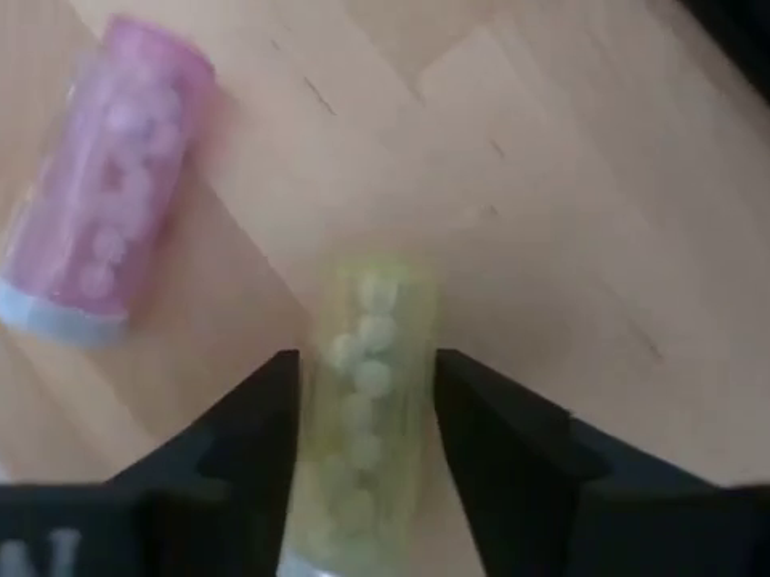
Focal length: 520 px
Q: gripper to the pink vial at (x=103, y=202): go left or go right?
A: left
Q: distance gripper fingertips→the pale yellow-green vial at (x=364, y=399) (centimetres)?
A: 1.2
